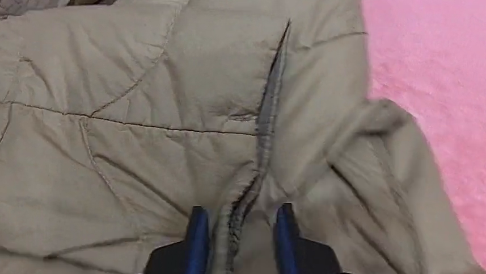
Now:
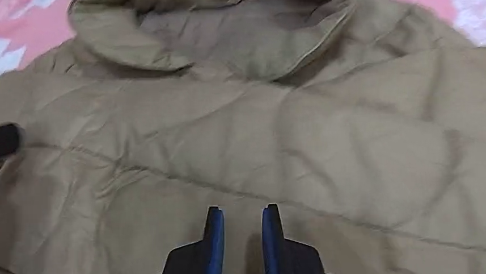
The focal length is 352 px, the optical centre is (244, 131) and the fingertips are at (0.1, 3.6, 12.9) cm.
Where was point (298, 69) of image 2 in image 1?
[88, 1]
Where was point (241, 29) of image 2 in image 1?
out of view
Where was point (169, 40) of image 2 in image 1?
[18, 8]
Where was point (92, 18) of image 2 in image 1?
out of view
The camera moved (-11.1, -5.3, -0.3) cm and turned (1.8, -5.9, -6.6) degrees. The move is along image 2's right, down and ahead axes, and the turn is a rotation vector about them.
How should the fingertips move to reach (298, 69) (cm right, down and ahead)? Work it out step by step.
Match in image 1: (88, 1)
Lens distortion: too large to triangulate
Depth ~ 24.2 cm
Right of the camera = (x - centre x) * depth / focal length = (298 - 244) * 24.2 / 352 = 3.7 cm
Down from the camera = (y - centre y) * depth / focal length = (69 - 131) * 24.2 / 352 = -4.3 cm
From the fingertips = (right, down, depth) - fingertips = (3.7, -4.3, 24.2) - (0.1, 3.6, 12.9) = (3.6, -7.9, 11.3) cm
Would the fingertips close on that exact spot? no
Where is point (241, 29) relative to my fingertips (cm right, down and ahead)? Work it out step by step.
Match in image 1: out of view, so can't triangulate
Depth ~ 29.1 cm
Right of the camera ~ -0.3 cm
Down from the camera ~ -8.7 cm
From the fingertips = (right, down, depth) - fingertips = (-0.3, -8.7, 29.1) - (0.1, 3.6, 12.9) = (-0.4, -12.3, 16.2) cm
Would the fingertips close on that exact spot? no
